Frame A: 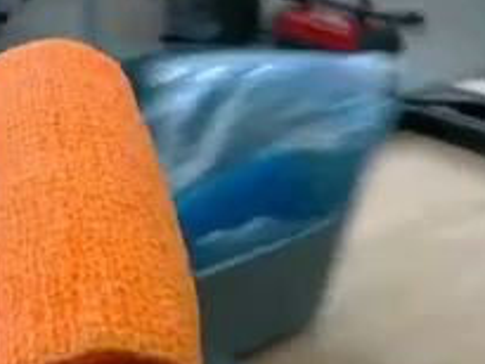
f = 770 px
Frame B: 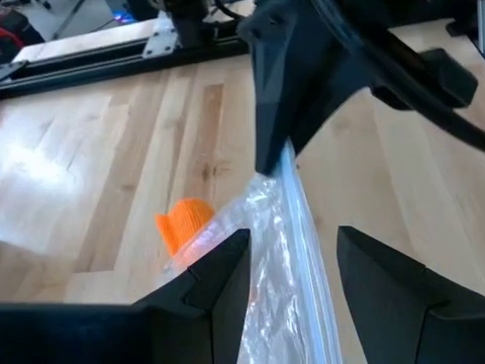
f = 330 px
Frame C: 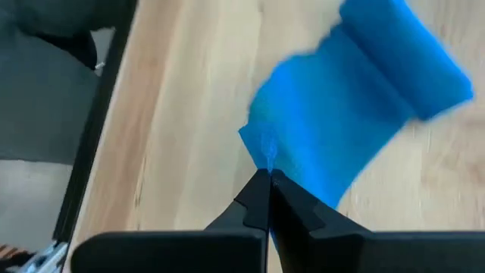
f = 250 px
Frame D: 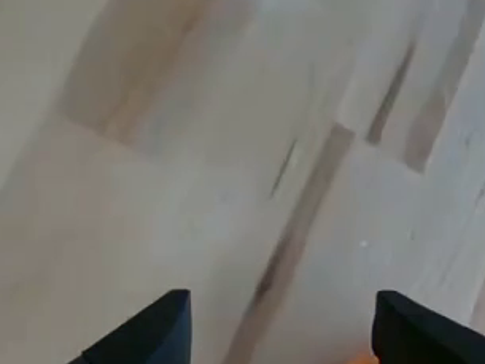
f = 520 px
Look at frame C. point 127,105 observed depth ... 23.6 centimetres
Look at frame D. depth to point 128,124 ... 17.2 centimetres
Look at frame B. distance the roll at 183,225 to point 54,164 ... 25.9 centimetres
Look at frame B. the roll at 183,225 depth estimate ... 27.4 centimetres
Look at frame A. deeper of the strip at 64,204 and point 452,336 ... point 452,336
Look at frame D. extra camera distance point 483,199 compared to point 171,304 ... 11.6 centimetres
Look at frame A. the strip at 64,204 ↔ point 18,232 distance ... 0.8 centimetres
